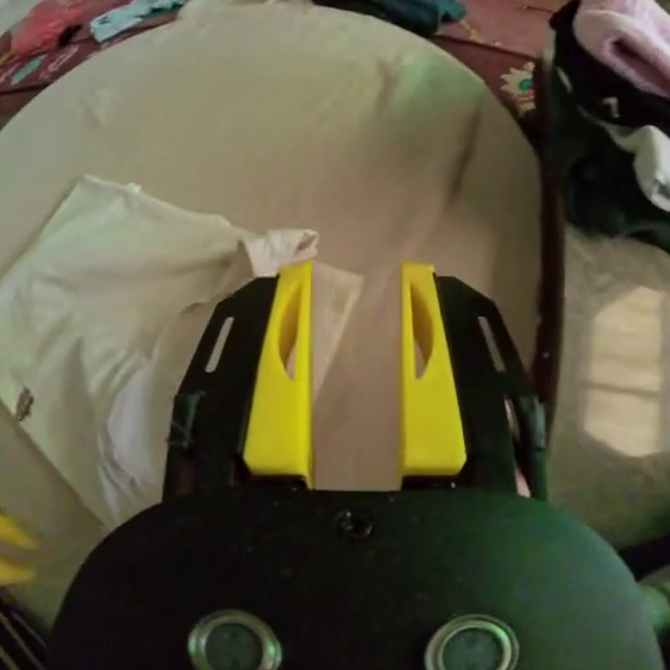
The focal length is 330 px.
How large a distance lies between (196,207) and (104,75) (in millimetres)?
468

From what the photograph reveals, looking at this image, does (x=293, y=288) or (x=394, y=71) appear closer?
(x=293, y=288)

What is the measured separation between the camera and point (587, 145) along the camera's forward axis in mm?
166

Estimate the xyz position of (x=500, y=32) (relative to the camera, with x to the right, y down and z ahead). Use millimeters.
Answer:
(348, -613, 450)

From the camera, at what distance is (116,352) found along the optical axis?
0.837 feet

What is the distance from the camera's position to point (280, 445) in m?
0.068

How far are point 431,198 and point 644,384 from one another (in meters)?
0.235

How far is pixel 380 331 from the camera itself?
10.01 inches

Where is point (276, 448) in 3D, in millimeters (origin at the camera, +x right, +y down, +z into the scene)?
(-12, 24, 68)

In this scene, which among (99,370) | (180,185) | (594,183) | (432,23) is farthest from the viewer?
(432,23)

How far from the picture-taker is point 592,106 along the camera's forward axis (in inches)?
6.30

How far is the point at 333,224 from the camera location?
27.8 centimetres

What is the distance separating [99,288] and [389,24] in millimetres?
552

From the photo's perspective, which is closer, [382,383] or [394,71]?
[382,383]

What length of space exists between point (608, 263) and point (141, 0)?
4.474 feet

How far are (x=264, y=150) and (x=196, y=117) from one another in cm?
12.7

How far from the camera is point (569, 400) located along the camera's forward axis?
7.05 inches

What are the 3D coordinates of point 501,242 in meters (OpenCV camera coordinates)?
(0.148, -0.078, 0.264)

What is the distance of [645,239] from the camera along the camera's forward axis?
0.194 meters

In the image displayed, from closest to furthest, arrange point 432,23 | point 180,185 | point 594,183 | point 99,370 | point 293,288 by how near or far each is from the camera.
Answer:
point 293,288, point 594,183, point 99,370, point 180,185, point 432,23

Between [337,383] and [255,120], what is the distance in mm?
302

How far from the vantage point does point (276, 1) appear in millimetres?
444

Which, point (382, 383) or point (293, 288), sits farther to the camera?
point (382, 383)
